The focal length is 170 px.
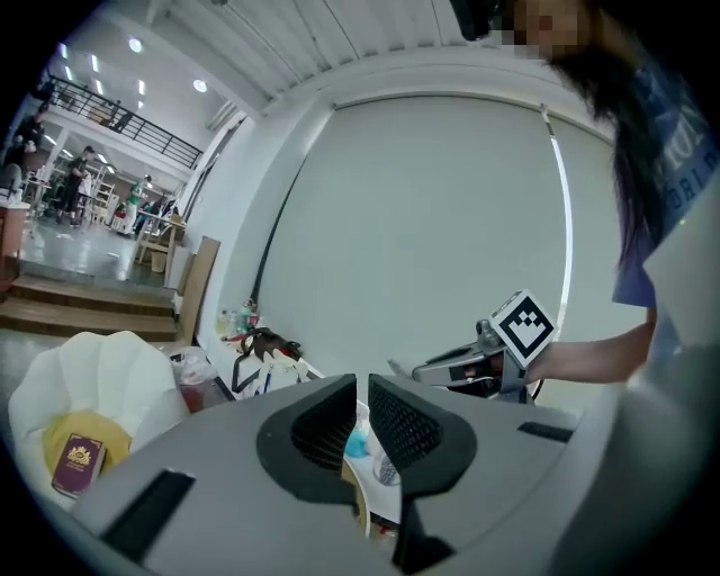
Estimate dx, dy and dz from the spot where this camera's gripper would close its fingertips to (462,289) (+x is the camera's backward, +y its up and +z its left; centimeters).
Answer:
(-50.3, 5.5, -38.3)

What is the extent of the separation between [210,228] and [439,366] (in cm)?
199.7

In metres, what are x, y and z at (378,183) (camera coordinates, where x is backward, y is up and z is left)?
(-0.835, 0.578, -0.083)

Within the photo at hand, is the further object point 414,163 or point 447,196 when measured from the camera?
point 414,163

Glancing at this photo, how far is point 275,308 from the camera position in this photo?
1071 mm

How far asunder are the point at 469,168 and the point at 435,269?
1.797ft

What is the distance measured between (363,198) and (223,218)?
1220 millimetres

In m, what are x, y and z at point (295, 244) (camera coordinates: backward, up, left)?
(-1.052, 0.298, 0.445)

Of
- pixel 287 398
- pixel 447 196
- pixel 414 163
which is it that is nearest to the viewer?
pixel 287 398

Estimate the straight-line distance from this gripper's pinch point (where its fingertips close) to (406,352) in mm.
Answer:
628

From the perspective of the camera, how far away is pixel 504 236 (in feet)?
1.829

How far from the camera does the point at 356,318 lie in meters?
0.799

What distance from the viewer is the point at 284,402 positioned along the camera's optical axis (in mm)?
67

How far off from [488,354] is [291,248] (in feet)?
3.756

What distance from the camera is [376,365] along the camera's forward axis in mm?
728

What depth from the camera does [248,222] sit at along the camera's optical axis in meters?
0.988

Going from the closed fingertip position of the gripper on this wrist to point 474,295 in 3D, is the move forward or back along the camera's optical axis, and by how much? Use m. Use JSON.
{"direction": "forward", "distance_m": 0.481}

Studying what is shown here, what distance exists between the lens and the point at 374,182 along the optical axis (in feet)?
2.784

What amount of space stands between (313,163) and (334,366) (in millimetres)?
1415

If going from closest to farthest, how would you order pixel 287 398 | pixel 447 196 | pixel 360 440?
1. pixel 287 398
2. pixel 360 440
3. pixel 447 196

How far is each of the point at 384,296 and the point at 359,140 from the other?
1086 millimetres

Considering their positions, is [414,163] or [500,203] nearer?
[500,203]

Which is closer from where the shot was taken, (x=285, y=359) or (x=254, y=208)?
(x=285, y=359)

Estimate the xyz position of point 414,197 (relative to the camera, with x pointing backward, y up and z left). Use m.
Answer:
(-0.740, 0.445, -0.246)

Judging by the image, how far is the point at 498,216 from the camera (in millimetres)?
572

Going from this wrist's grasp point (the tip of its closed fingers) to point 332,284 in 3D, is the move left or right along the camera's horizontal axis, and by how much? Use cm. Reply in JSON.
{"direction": "left", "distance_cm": 17.0}

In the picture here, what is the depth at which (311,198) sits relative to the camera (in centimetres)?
105.0
